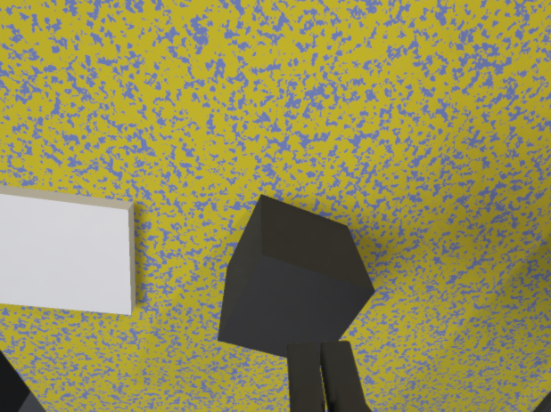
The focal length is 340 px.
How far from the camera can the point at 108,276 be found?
225 millimetres

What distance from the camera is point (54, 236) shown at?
0.683ft

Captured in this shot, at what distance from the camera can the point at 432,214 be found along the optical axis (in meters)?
0.224

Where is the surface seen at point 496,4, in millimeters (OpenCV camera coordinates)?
(109, -100, 166)

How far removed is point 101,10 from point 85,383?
290 millimetres

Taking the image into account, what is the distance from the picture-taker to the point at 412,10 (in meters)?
0.166

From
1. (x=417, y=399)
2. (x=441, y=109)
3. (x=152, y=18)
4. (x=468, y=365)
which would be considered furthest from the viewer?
(x=417, y=399)

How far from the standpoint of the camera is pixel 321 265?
0.558 ft

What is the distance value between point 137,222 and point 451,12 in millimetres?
212

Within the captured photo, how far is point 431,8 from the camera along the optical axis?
6.52 inches

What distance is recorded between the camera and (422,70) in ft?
0.589

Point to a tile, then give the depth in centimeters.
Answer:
[62, 250], 21.4 centimeters

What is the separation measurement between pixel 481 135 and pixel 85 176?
0.772 ft

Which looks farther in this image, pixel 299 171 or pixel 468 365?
pixel 468 365

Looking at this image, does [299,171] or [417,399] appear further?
[417,399]

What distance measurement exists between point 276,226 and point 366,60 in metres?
0.099

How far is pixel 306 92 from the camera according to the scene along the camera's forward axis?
183mm

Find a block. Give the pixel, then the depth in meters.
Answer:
(291,280), 0.165 meters

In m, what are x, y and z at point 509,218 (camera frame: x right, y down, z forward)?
(0.158, 0.008, 0.228)
